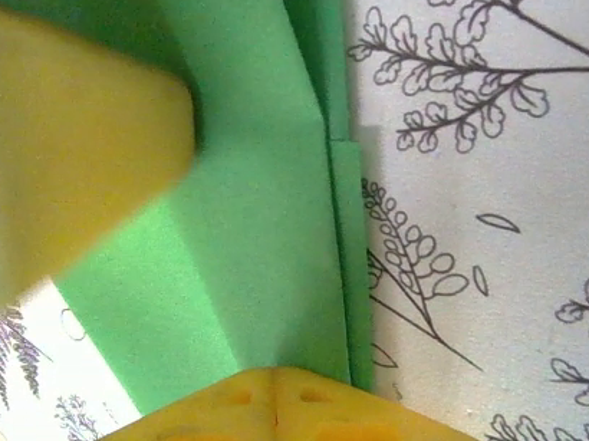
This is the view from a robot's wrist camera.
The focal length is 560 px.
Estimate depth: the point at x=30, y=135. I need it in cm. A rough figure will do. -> It's about 6 centimetres away.
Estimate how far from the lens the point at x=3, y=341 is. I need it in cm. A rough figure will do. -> 15 centimetres from the camera.
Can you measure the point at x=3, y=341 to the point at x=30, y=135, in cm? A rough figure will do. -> approx 11 centimetres
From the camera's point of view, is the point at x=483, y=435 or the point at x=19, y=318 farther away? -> It would be the point at x=19, y=318.
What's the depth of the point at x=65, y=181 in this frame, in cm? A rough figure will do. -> About 7 centimetres.
